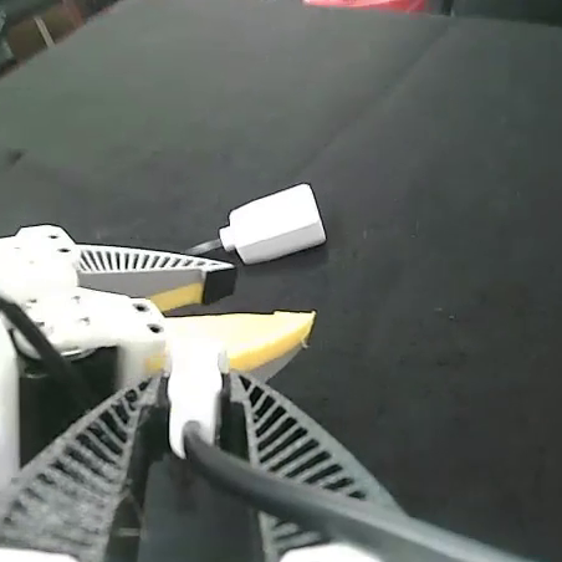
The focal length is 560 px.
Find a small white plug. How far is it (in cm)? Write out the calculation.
Location: (194, 387)
Opposite edges: (168, 397), (220, 399)
Span in pixels = √((220 − 168)² + (399 − 397)²) = 52 px
Physical span ≈ 1.1 cm
Depth = focal length × physical span / span in pixels = 560 × 1.1 / 52 = 11.8 cm
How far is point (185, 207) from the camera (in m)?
0.34
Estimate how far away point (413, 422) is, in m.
0.23
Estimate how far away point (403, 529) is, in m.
0.08
